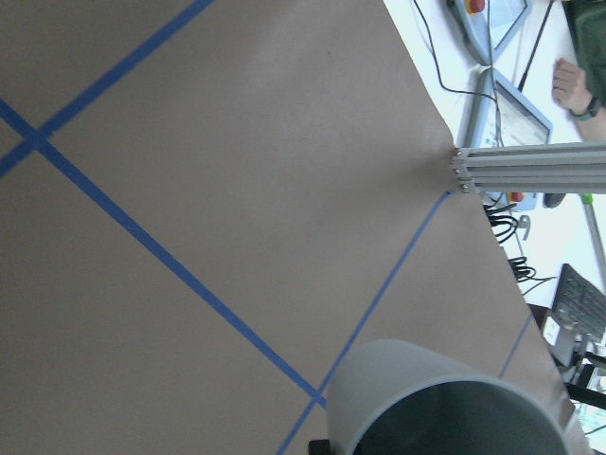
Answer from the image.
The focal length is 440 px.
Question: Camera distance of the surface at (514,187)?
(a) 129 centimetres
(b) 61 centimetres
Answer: (b)

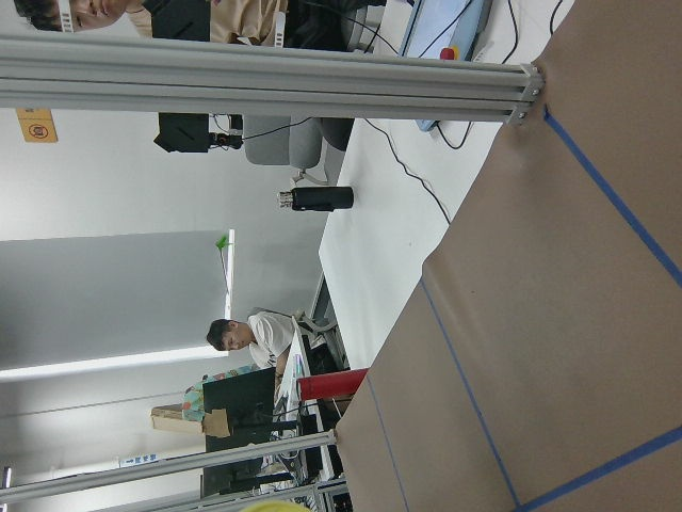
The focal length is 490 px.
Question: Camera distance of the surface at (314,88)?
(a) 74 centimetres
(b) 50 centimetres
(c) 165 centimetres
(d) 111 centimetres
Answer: (b)

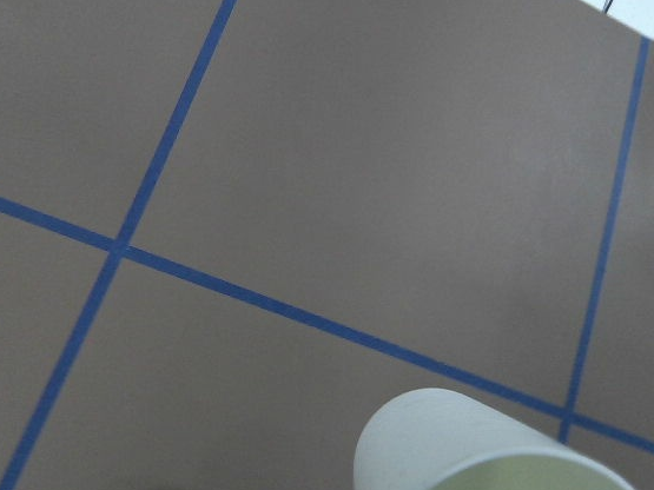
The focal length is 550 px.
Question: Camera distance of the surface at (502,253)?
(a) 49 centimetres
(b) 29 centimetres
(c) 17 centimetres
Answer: (a)

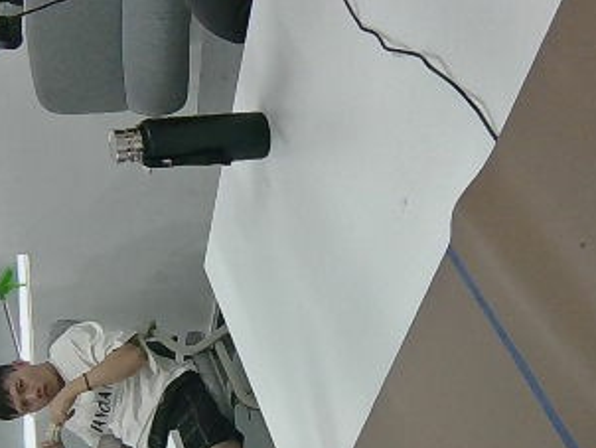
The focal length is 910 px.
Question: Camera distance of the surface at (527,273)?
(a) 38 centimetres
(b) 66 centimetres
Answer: (b)

